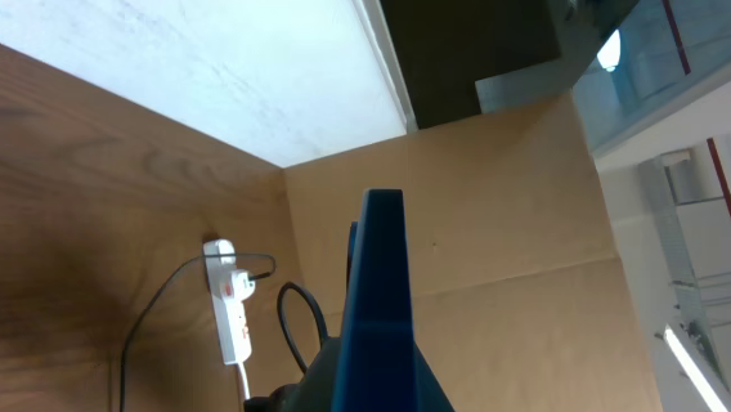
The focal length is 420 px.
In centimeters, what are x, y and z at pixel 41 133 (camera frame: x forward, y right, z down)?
(46.1, -35.4, -7.9)

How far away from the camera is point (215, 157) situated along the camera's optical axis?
819mm

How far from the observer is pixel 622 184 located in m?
3.342

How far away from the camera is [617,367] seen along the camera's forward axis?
3.018 ft

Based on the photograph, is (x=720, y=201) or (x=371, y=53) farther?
(x=720, y=201)

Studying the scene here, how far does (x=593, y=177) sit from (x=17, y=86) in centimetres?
104.0

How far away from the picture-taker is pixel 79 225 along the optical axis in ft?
1.571

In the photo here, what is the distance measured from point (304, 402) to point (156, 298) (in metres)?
0.587

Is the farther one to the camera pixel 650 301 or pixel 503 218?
pixel 650 301

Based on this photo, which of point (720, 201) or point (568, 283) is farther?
point (720, 201)

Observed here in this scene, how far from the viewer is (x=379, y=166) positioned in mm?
1092

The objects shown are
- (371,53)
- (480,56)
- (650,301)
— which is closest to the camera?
(371,53)

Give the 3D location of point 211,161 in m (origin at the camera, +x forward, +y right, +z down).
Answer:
(0.805, -0.293, -0.085)

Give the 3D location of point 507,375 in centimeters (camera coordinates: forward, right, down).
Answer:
(97.4, 33.8, 40.2)

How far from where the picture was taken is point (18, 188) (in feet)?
1.380

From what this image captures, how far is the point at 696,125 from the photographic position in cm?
231.4

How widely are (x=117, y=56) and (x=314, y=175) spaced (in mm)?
653

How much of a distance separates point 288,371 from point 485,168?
2.171 ft

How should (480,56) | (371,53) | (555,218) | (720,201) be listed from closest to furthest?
1. (371,53)
2. (480,56)
3. (555,218)
4. (720,201)

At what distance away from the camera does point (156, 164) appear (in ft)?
2.100

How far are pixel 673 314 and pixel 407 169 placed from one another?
3.260 meters

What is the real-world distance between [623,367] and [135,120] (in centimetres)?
108.3

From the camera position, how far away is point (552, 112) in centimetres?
99.8
